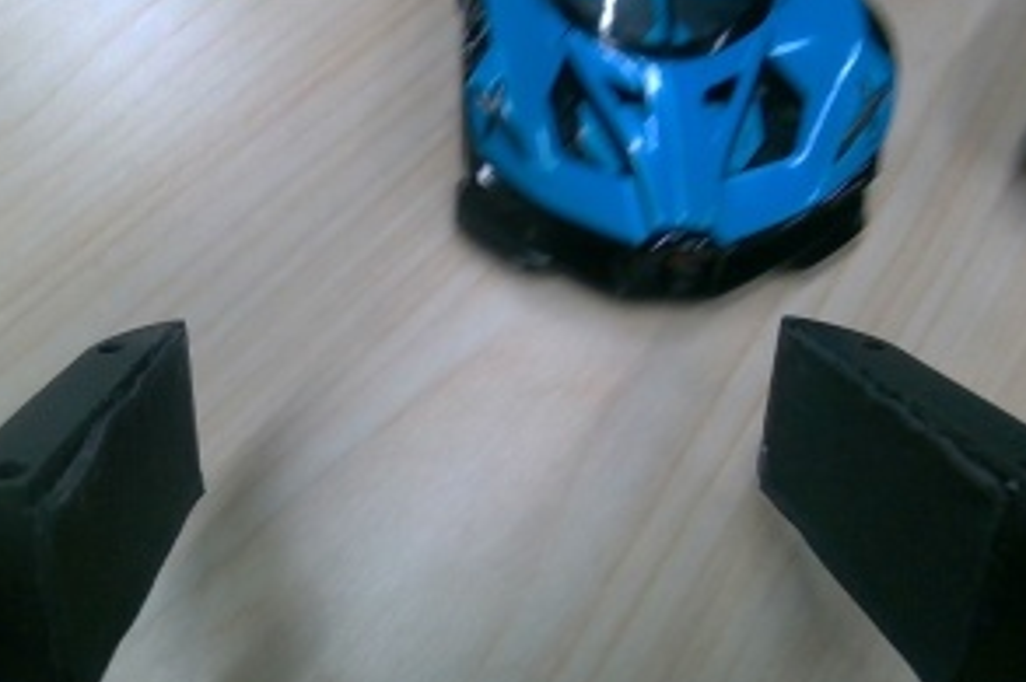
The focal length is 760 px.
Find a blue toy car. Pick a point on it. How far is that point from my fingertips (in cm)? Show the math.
Where the fingertips would meet: pixel (471, 365), depth: about 11.4 cm
Blue toy car: pixel (681, 68), depth: about 11.8 cm
Ahead = object depth - fingertip depth = 11.8 - 11.4 = 0.4 cm
Right of the fingertips: about 3.3 cm
Down from the fingertips: about -4.6 cm
Distance = sqrt(ahead^2 + right^2 + down^2) = sqrt(0.4^2 + 3.3^2 + (-4.6)^2) = 5.7 cm
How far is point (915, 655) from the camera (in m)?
0.069
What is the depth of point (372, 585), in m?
0.107
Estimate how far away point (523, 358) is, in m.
0.122
